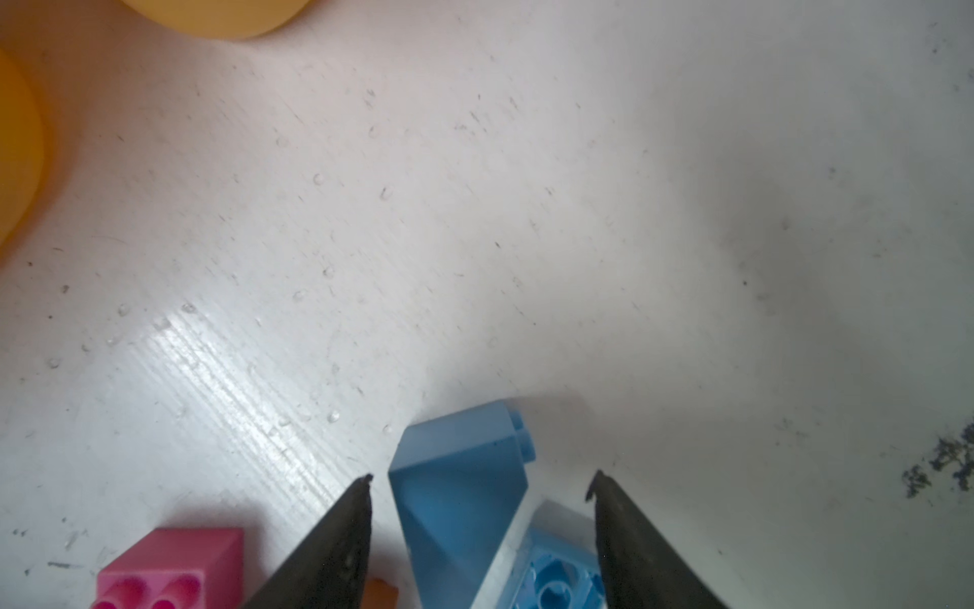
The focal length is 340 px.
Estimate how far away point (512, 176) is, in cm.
12.8
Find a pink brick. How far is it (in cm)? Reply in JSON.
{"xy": [180, 569], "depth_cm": 10.7}
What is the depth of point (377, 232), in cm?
12.4
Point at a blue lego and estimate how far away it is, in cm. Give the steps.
Pixel: (458, 480)
Endpoints: (401, 525), (524, 493)
Size in pixels = √((524 − 401)² + (525 − 493)²) = 127 px
Physical size ≈ 3.6 cm
Distance = focal length × physical size ÷ size in pixels = 340 × 3.6 ÷ 127 = 9.6 cm
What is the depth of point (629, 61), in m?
0.131
